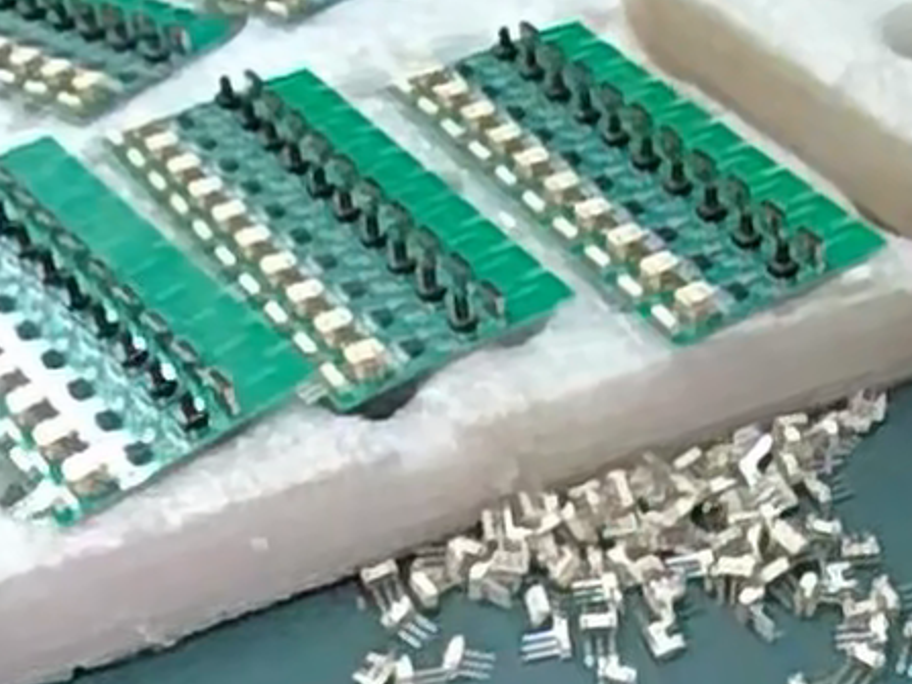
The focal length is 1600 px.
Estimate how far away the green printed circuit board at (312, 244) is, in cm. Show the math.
Opposite edges: (224, 78), (463, 357)
True size ≈ 9.2 cm
Apparent size = √((463 − 224)² + (357 − 78)²) = 367 px
Distance = focal length × true size / apparent size = 1600 × 9.2 / 367 = 40.1 cm
